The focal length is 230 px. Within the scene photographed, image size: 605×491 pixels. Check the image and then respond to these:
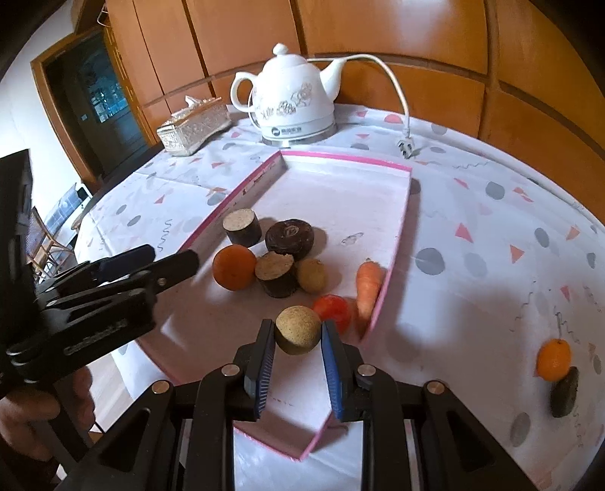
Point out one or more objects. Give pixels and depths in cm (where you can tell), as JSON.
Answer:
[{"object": "tan round fruit", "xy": [297, 329], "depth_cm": 11.1}, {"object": "pink-rimmed tray", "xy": [393, 242]}, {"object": "dark fruit", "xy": [563, 393]}, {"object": "brownish fruit", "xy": [312, 275], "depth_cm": 17.8}, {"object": "red tomato", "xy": [332, 308], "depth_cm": 15.6}, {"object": "carrot", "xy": [367, 285], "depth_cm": 16.8}]

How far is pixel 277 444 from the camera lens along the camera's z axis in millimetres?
117

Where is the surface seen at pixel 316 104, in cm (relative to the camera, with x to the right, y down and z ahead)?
(3.2, -27.1, 32.7)

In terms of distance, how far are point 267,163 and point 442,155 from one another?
28.8cm

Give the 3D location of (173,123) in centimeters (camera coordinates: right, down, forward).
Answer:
(-29.2, -33.1, 41.8)

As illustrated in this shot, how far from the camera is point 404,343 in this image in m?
0.154

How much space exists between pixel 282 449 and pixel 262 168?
303 millimetres

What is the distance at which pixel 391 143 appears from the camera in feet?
1.110

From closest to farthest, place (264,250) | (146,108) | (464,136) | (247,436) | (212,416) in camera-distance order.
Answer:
(212,416) < (247,436) < (264,250) < (464,136) < (146,108)

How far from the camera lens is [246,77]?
33.3 centimetres

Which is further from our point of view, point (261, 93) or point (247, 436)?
point (261, 93)

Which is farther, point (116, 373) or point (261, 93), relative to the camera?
point (261, 93)

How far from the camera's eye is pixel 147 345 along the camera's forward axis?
179mm

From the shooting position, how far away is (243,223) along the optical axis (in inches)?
8.73

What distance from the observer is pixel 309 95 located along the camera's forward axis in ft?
1.021

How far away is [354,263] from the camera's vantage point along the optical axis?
20.2cm

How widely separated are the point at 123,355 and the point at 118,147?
3725 millimetres

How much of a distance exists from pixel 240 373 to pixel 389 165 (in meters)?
0.268
